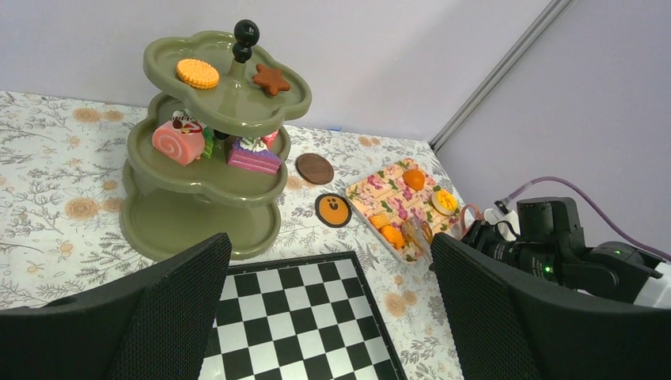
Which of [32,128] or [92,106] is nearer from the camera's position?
[32,128]

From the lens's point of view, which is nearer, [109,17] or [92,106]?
[109,17]

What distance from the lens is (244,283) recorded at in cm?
50.9

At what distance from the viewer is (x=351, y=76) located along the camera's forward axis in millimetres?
774

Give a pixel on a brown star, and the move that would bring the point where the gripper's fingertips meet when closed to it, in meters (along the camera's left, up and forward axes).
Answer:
(271, 78), offset (0.084, 0.169, 0.294)

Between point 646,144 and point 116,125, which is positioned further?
point 646,144

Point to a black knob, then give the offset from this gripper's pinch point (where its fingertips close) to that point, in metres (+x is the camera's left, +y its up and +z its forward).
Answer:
(244, 32), offset (0.102, 0.202, 0.234)

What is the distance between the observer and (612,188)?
0.713m

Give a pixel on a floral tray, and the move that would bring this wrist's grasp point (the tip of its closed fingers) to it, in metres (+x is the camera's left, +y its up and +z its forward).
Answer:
[378,188], offset (-0.101, 0.031, 0.662)

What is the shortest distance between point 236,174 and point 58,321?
0.439m

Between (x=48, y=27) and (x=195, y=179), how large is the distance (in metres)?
0.347

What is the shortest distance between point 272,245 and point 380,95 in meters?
0.479

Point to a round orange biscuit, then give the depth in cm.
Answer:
(196, 73), 39.4 cm

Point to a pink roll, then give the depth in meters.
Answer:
(178, 142), 0.431 meters

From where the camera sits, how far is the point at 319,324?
518 mm

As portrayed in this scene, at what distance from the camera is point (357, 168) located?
2.724ft

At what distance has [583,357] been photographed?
6.1 cm

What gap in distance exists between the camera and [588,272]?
0.407 meters

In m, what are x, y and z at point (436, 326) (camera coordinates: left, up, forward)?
(-0.187, -0.250, 0.639)

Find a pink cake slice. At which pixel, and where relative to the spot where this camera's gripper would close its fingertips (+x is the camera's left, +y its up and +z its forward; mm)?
(253, 155), offset (117, 73, 335)

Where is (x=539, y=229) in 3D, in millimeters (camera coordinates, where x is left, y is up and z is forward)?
(-279, -49, 465)

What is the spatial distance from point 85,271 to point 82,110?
0.317 m

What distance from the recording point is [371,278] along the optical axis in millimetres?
644
